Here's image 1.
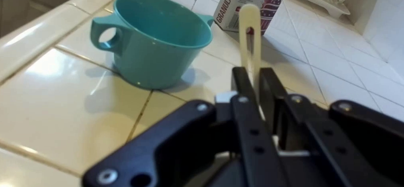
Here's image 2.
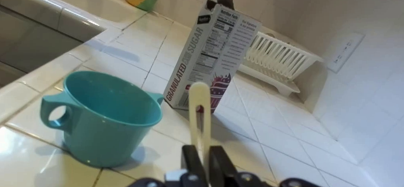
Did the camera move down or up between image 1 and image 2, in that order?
Up.

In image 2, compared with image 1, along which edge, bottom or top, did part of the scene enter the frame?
Top.

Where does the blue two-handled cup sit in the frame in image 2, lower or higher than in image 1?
Lower.

